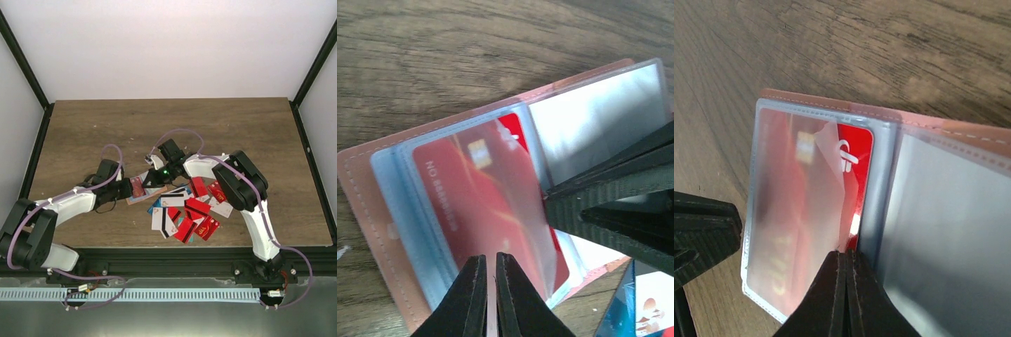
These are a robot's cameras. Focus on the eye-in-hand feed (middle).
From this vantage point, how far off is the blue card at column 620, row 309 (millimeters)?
It's 163 millimeters away.
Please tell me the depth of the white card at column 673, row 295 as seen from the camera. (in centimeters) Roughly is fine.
I'd estimate 18 centimeters.
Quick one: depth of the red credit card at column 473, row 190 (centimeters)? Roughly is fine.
Depth: 11 centimeters.
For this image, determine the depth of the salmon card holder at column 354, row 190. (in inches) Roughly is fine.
Looks like 4 inches.
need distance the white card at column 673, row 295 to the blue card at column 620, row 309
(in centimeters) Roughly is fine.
Roughly 5 centimeters.
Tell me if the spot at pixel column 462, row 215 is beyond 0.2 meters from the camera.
no
